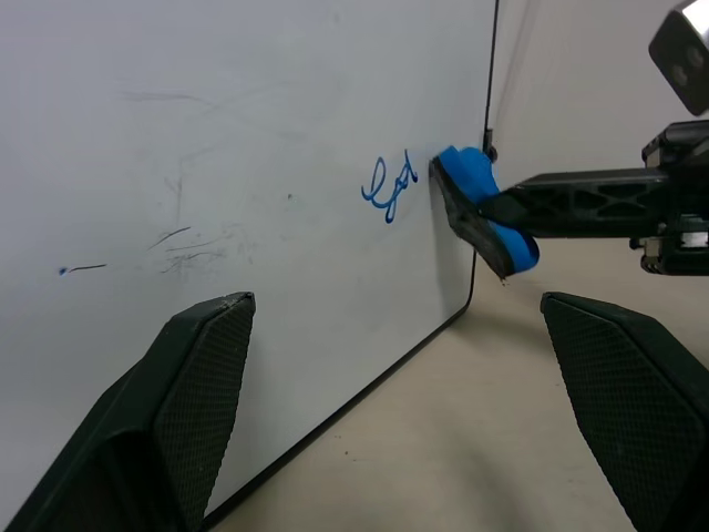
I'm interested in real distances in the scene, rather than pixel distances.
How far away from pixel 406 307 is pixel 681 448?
15.9 cm

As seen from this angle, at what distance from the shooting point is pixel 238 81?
113 millimetres

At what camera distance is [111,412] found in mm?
60

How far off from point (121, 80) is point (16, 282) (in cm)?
4.5

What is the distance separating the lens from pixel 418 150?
0.198 m

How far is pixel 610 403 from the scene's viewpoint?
77 millimetres

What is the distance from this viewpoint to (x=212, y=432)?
78 millimetres

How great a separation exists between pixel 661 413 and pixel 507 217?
0.149 m

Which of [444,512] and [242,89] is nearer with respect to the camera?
[242,89]

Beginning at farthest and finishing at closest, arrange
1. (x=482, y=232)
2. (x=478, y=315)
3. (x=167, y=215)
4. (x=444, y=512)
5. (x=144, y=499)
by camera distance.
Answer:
(x=478, y=315) > (x=482, y=232) > (x=444, y=512) > (x=167, y=215) > (x=144, y=499)

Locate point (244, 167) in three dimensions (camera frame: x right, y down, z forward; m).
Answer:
(-0.030, -0.027, 0.120)

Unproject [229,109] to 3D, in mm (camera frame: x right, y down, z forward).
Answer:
(-32, -41, 112)

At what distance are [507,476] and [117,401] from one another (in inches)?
6.14

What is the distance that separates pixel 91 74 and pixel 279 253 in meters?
0.068

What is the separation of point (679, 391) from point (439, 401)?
0.151 meters

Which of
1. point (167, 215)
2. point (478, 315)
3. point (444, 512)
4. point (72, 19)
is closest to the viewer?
point (72, 19)

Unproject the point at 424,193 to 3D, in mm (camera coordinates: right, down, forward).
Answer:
(34, -36, 211)

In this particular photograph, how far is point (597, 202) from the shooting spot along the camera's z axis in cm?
18.8

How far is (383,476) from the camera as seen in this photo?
0.163 m

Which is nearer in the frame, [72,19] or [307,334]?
[72,19]

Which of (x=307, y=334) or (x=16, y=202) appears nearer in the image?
(x=16, y=202)

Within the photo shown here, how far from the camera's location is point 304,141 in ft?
0.448

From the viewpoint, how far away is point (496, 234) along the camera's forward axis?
0.207 meters
